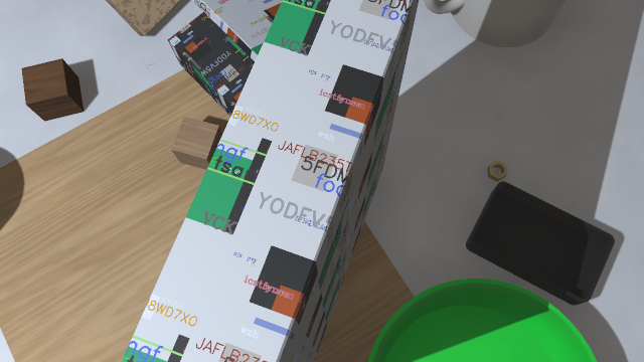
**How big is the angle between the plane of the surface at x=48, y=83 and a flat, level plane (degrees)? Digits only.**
0

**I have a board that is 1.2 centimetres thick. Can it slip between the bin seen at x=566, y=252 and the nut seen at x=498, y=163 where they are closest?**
No

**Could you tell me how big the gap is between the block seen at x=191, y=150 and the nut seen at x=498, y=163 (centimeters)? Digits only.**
20.2

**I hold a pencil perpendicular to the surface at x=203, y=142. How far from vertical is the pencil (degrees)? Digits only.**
0

